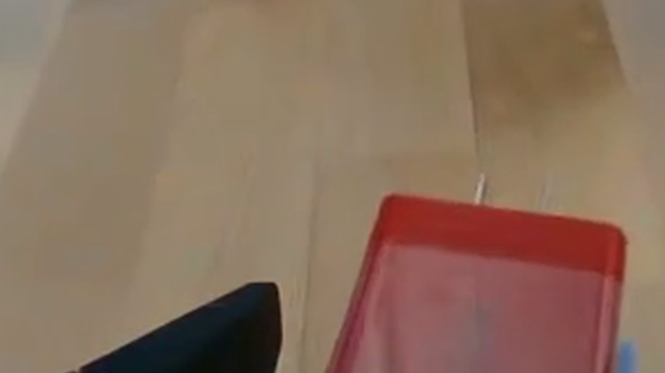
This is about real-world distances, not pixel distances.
How far is it from pixel <87, 215> over to pixel <394, 53>? Use a full sentence. Answer: Pixel <394, 53> lies at a distance from pixel <87, 215> of about 4.1 inches.
How far into the scene is pixel <394, 53>, counting from the camera? Use a full sentence. Answer: The distance from the camera to pixel <394, 53> is 9.4 inches.
Is the gap between the camera and pixel <243, 184> smaller than 4 inches? Answer: No
Say whether pixel <87, 215> is located less than 20 inches from the camera that shot this. Answer: Yes
How far away from the viewer does pixel <265, 89> sit? Use a full sentence. Answer: The range from the camera to pixel <265, 89> is 9.3 inches.
How far from the camera would you say pixel <528, 53> is? Use a full sentence. Answer: In camera coordinates, pixel <528, 53> has a depth of 9.0 inches.
Need depth of pixel <263, 240> from the camera. Use a full sentence. Answer: Relative to the camera, pixel <263, 240> sits at a depth of 7.9 inches.
